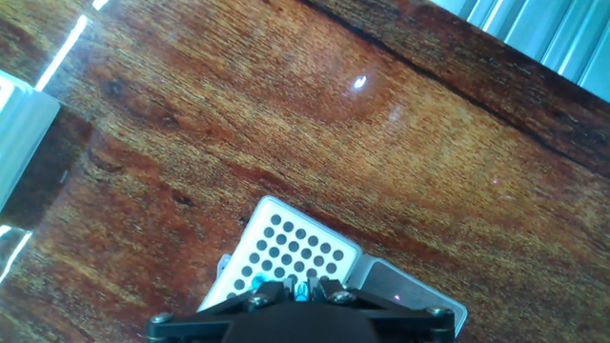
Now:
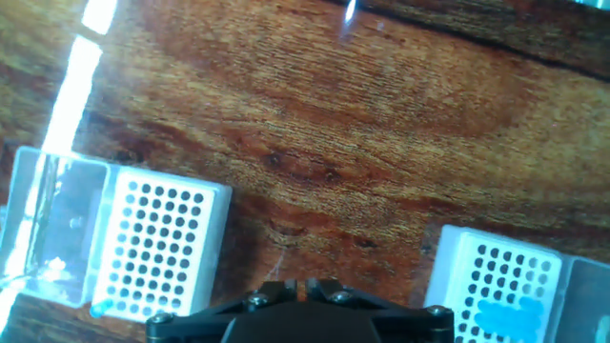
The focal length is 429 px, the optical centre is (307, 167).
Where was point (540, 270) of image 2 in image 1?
[331, 257]
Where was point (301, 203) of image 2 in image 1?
[128, 140]
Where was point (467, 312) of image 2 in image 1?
[241, 284]
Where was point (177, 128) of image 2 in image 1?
[27, 31]
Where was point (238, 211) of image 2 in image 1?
[60, 130]
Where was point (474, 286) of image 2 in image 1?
[256, 256]
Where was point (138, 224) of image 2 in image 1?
out of view
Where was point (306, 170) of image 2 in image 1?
[143, 108]
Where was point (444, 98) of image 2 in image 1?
[306, 76]
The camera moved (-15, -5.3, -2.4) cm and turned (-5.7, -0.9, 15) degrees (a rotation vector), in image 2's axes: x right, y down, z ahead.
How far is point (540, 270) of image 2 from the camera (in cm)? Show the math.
In image 1: (331, 257)
Lens distortion: small
With the camera's turn undone = (331, 257) rotated by (5.7, 0.9, -15) degrees = (354, 204)
Parallax in x = 354 - 540 = -186 px
Pixels from centre = 354 - 307 = 47 px
Depth = (focal length * move right - pixels from centre * move ahead) / parallax = (429 * (-15) - 47 * (-2.4)) / (-186) = (-6435 - (-112.8)) / (-186) = -6322.2 / (-186) = 34.0 cm
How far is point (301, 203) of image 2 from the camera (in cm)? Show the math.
In image 1: (128, 140)
Lens distortion: small
With the camera's turn undone = (128, 140) rotated by (5.7, 0.9, -15) degrees = (128, 144)
Parallax in x = 128 - 301 = -173 px
Pixels from centre = 128 - 307 = -179 px
Depth = (focal length * move right - pixels from centre * move ahead) / parallax = (429 * (-15) - (-179) * (-2.4)) / (-173) = (-6435 - 429.6) / (-173) = -6864.6 / (-173) = 39.7 cm
